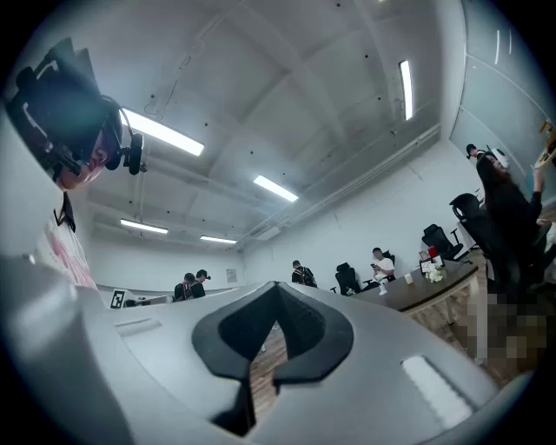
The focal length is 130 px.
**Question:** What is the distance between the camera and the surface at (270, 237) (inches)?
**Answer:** About 187.5 inches.

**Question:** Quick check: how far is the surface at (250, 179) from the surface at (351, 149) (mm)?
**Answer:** About 2940 millimeters.

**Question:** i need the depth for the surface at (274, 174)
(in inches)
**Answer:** About 131.0 inches.

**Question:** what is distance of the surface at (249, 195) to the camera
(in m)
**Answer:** About 3.497 meters.

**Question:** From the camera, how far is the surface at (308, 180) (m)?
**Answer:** About 3.891 meters.

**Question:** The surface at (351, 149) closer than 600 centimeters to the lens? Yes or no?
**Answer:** Yes.

